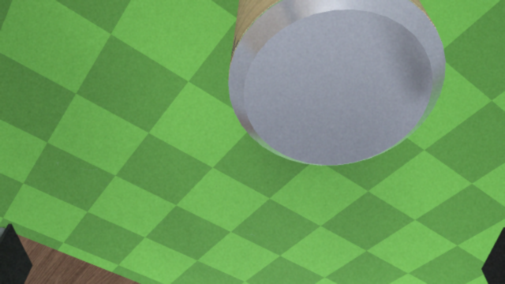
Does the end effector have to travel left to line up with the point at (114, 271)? yes
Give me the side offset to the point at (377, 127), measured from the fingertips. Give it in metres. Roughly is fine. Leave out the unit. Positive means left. -0.03
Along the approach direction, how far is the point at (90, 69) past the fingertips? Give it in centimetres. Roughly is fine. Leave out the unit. 17
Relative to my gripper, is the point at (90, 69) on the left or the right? left
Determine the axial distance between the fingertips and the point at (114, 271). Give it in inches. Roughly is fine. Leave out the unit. 7
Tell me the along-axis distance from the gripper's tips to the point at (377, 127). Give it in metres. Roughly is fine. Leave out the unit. 0.03
